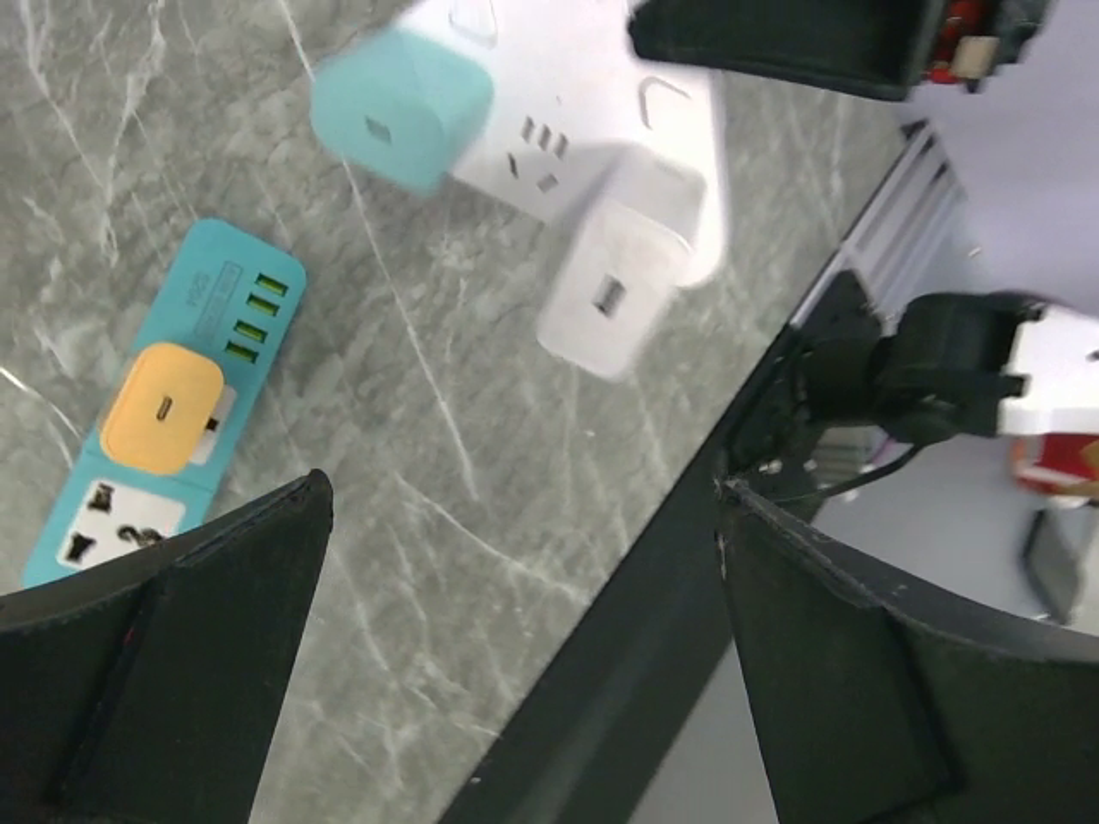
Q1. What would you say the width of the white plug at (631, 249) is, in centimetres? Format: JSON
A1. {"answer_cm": 3.1}

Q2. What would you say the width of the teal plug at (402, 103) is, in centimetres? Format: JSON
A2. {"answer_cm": 4.6}

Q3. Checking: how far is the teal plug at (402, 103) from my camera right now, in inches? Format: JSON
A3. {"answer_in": 7.3}

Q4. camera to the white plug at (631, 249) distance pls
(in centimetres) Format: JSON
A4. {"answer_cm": 18.4}

